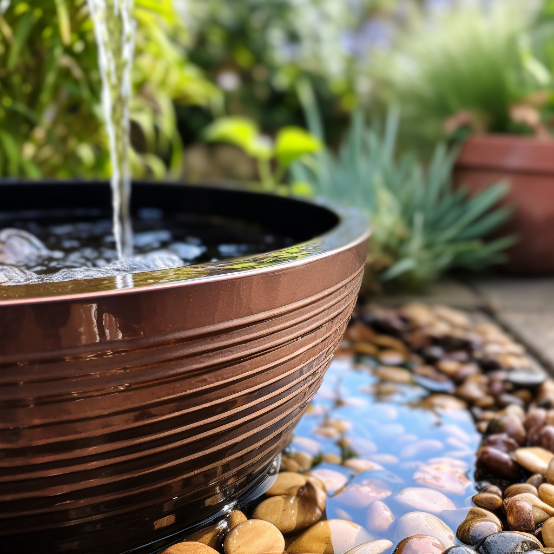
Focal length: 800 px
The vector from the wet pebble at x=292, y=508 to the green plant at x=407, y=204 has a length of 653 mm.
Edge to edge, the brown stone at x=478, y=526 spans 33 mm.
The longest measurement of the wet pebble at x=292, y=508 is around 56 mm.
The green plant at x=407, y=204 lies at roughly 1168 mm from the camera.
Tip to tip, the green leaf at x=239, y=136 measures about 102 mm.
